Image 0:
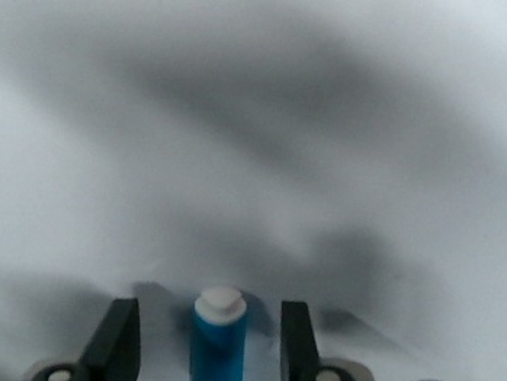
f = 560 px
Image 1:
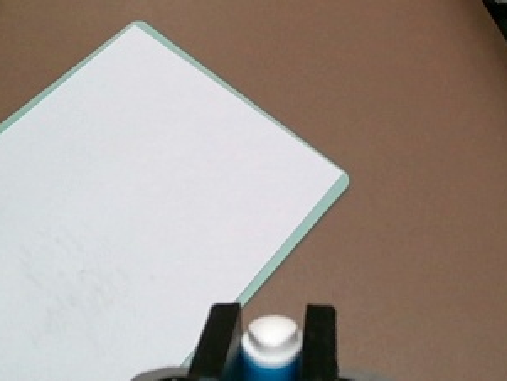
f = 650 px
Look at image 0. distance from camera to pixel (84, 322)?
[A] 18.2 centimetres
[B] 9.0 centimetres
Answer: A
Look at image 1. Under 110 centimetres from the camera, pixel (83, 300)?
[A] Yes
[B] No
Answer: A
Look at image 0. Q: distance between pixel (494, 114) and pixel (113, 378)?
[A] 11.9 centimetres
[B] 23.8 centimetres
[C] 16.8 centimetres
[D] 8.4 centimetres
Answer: A
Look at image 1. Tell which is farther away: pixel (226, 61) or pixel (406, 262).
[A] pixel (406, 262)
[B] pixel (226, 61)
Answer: B
